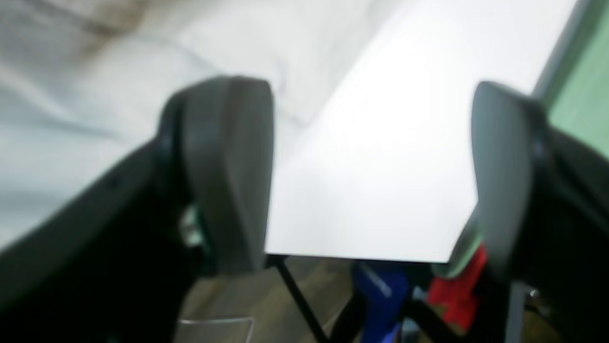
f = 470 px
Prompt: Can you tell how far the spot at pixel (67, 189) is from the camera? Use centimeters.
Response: 17.5

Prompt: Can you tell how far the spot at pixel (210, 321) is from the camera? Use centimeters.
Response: 122.0

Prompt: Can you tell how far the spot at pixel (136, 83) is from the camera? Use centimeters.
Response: 16.7

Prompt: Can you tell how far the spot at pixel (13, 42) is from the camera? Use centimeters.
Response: 15.2

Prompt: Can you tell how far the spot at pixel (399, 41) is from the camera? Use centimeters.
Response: 18.5

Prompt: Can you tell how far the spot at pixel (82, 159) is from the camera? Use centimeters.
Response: 17.3

